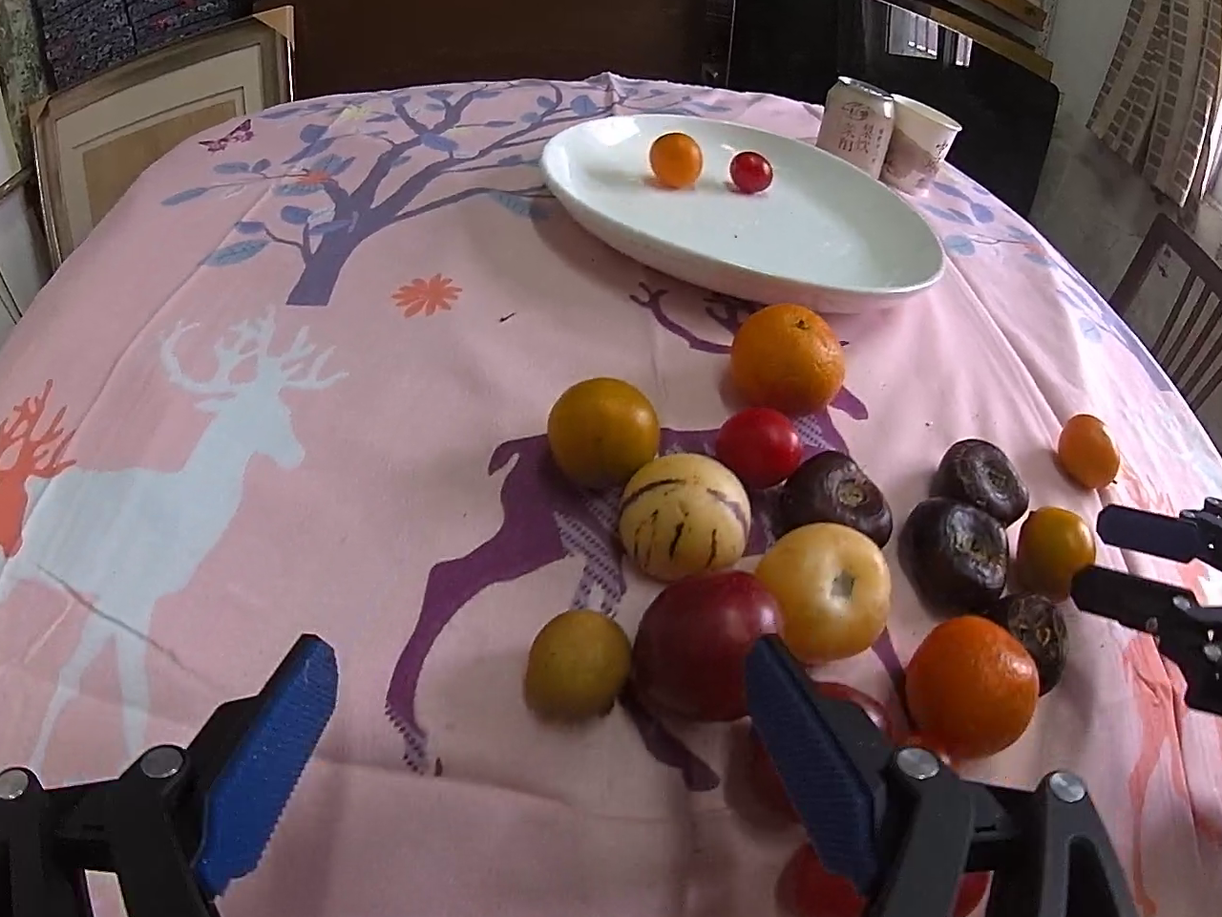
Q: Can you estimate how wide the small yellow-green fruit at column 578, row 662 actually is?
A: 26 millimetres
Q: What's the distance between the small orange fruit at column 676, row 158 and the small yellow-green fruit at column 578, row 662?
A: 328 millimetres
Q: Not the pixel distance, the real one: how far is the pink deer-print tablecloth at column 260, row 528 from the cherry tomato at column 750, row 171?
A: 368 millimetres
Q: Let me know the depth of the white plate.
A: 231 millimetres
